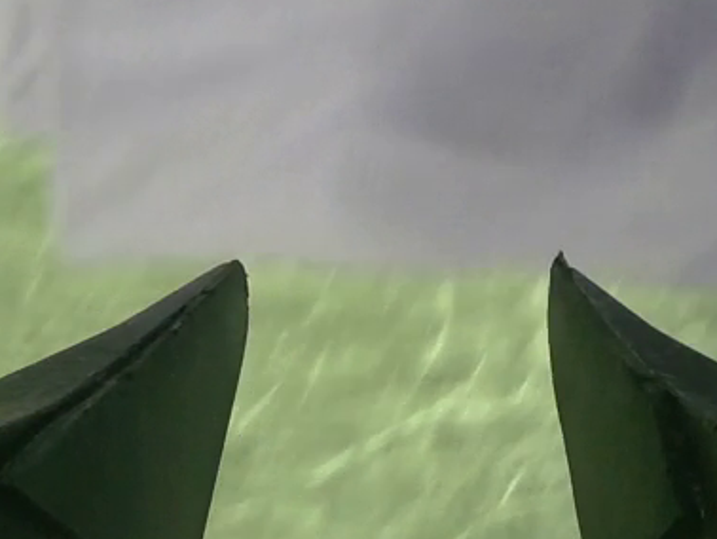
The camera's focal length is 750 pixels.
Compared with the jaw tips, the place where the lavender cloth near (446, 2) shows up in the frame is higher.
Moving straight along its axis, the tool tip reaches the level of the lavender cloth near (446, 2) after 8.2 centimeters.
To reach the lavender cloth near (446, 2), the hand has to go right.
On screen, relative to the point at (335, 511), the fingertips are higher.
